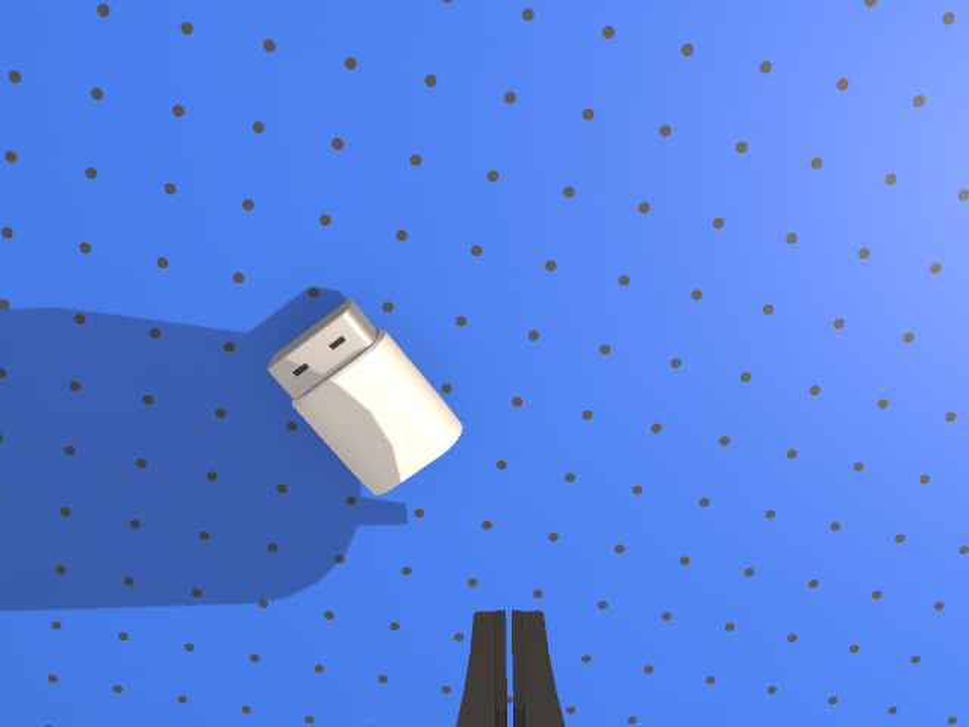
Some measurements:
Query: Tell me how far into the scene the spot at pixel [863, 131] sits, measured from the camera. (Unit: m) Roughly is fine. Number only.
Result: 0.18
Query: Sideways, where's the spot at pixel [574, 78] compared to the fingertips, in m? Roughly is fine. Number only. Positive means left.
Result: -0.01
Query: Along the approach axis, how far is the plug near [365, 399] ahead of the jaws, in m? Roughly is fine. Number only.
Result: 0.02
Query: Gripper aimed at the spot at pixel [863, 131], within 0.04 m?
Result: no
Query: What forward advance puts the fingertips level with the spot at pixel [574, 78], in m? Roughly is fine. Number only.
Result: 0.03
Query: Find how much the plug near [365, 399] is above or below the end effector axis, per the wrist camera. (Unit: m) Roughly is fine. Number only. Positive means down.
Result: -0.03
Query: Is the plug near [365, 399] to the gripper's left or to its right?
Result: left
